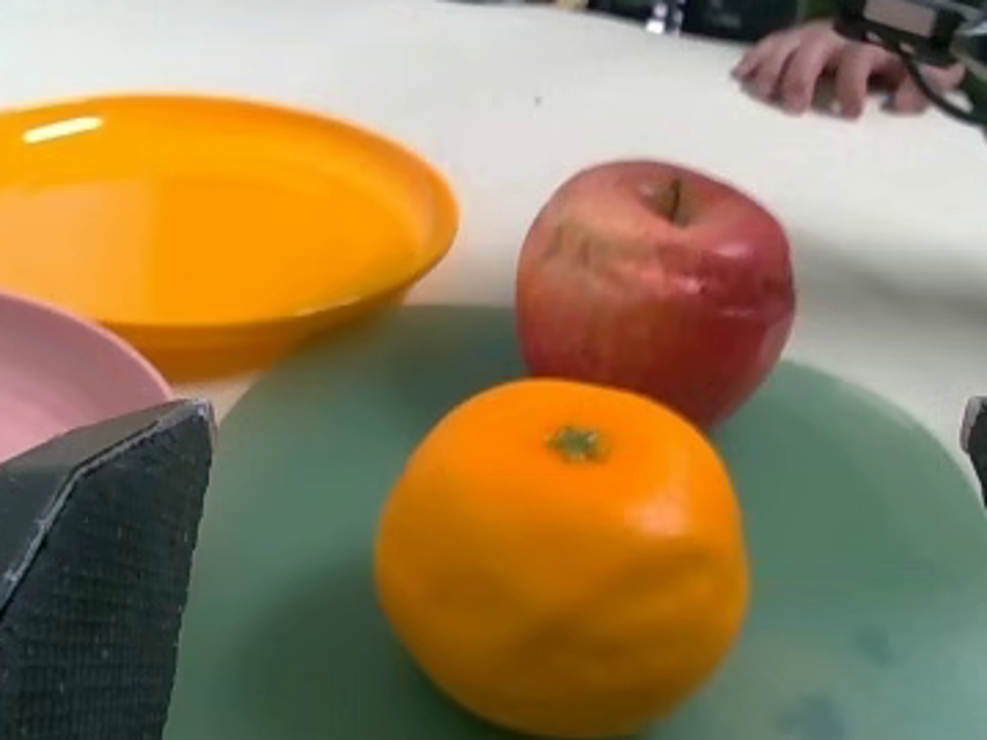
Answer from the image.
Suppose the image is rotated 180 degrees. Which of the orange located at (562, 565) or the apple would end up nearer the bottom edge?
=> The apple.
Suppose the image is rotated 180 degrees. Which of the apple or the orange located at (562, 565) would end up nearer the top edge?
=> The orange.
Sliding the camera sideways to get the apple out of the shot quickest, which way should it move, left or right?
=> Left.
